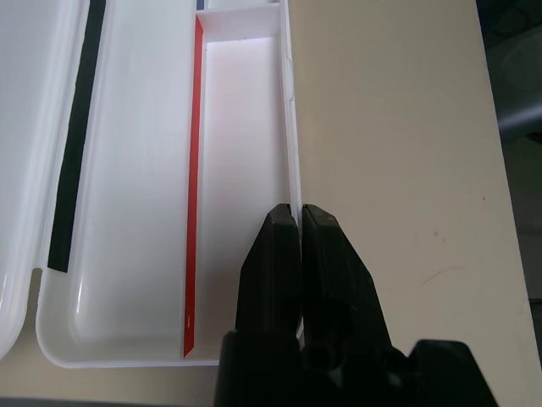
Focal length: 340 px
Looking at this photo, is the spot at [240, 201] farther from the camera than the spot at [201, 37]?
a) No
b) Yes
a
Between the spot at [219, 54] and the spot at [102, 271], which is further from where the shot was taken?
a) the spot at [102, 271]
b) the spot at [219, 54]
b
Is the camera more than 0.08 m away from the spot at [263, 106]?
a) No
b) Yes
b
